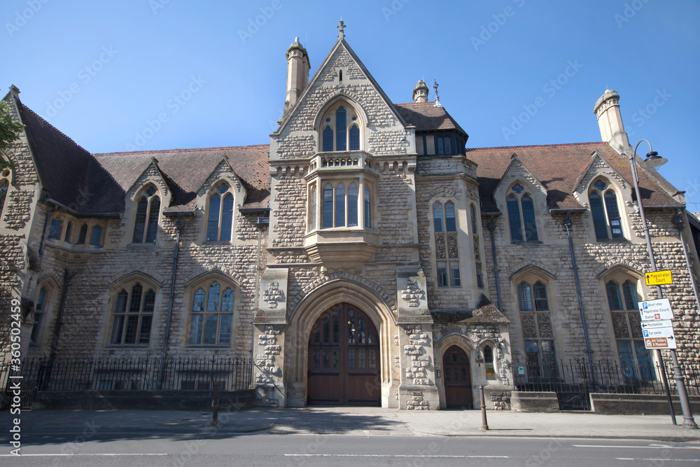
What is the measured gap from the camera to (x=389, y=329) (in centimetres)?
1497

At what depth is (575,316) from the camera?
54.9 ft

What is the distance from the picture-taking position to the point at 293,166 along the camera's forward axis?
677 inches

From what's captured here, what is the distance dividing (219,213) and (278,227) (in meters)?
3.71

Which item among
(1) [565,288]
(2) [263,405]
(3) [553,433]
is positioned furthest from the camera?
(1) [565,288]

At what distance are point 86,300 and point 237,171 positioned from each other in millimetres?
8855

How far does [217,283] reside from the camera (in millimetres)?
17531

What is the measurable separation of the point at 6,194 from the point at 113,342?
7550 mm

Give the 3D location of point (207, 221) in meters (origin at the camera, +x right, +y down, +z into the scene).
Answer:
(-6.48, -0.54, 18.38)

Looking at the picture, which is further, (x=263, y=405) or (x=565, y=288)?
(x=565, y=288)

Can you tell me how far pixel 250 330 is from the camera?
16562 millimetres

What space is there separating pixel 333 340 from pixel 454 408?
199 inches

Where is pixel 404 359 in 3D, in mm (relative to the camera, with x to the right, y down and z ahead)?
(1952, 4476, 14352)

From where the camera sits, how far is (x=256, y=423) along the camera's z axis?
1078cm

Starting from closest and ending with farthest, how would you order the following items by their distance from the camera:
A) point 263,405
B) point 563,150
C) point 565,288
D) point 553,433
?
point 553,433
point 263,405
point 565,288
point 563,150

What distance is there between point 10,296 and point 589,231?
23.6 metres

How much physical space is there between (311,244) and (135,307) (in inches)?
340

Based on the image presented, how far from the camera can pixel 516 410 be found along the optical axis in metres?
13.6

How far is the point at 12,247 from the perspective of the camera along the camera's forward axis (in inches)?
627

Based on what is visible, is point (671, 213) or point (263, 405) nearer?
point (263, 405)

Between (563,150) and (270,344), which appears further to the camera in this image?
(563,150)

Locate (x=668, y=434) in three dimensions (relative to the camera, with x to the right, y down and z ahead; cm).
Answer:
(775, 488, 981)

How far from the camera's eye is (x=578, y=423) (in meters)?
11.2
